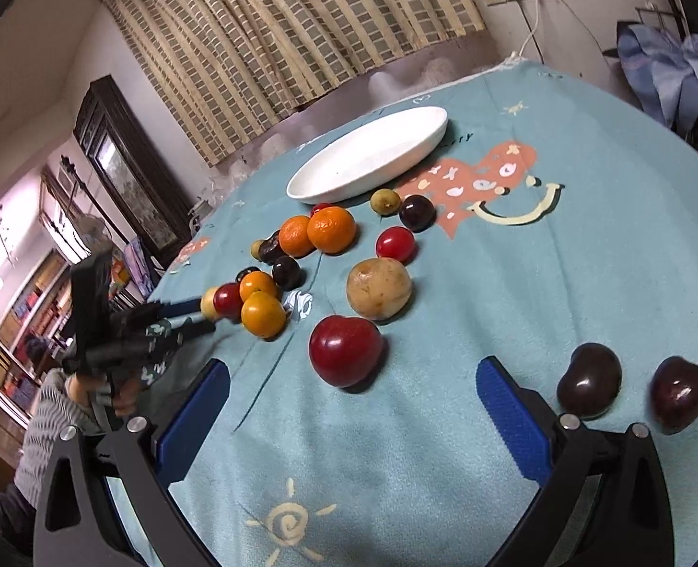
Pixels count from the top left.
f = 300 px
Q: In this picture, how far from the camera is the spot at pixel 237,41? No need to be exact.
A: Maybe 83 centimetres.
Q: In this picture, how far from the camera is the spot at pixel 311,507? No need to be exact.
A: Maybe 11 centimetres.
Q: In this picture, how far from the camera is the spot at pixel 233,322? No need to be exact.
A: Maybe 29 centimetres.
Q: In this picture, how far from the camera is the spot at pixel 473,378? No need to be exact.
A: Maybe 12 centimetres.
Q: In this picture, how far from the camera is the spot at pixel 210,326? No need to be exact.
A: Maybe 27 centimetres.
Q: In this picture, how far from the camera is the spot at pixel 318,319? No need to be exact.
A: Maybe 22 centimetres.
